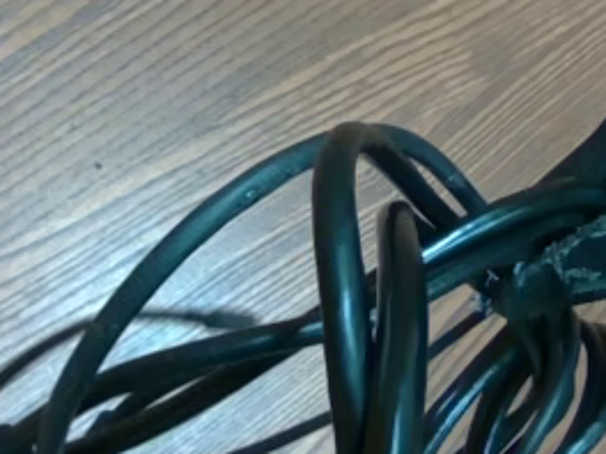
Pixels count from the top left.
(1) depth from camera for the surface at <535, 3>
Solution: ~50.8 centimetres
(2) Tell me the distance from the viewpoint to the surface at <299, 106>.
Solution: ~44.7 centimetres
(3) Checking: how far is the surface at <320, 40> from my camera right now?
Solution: ~46.5 centimetres
